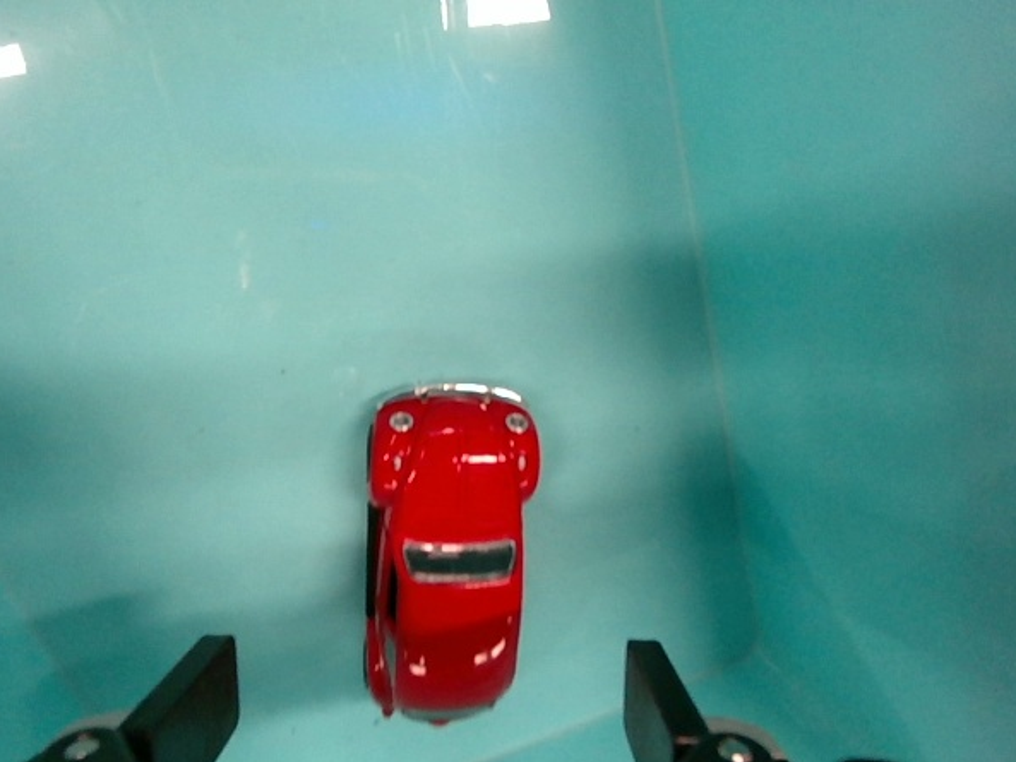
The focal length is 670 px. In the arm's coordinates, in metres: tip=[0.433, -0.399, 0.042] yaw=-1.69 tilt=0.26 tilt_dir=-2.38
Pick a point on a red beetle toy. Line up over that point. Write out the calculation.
Red beetle toy: at (449, 565)
Spot straight below the gripper: (430, 629)
Error right in the picture ≈ 0.005 m
Error up in the picture ≈ 0.017 m
Picture right, in the arm's axes = (cos(yaw), sin(yaw)) = (cos(-1.69), sin(-1.69)) = (-0.119, -0.993)
Picture up, in the arm's axes = (-sin(yaw), cos(yaw)) = (0.993, -0.119)
Move = error right × picture right + error up × picture up = 0.005 × (-0.119, -0.993) + 0.017 × (0.993, -0.119) = (0.016, -0.007) m
New position = tip + move = (0.433, -0.399) + (0.016, -0.007) = (0.449, -0.406) m
Distance to move = √(0.016² + (-0.007)²) = 0.017 m
Already lined up (within 0.02 m)? 0.017 < 0.02, so yes
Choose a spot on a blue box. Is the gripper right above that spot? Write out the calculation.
Blue box: at (184, 259)
Spot straight below the gripper: (430, 629)
Error right in the picture ≈ -0.056 m
Error up in the picture ≈ 0.095 m
Picture right, in the arm's axes = (cos(yaw), sin(yaw)) = (cos(-1.69), sin(-1.69)) = (-0.119, -0.993)
Picture up, in the arm's axes = (-sin(yaw), cos(yaw)) = (0.993, -0.119)
Move = error right × picture right + error up × picture up = -0.056 × (-0.119, -0.993) + 0.095 × (0.993, -0.119) = (0.101, 0.044) m
New position = tip + move = (0.433, -0.399) + (0.101, 0.044) = (0.534, -0.355) m
Distance to move = √(0.101² + 0.044²) = 0.110 m
Lined up (within 0.02 m)? 0.110 ≥ 0.02, so no
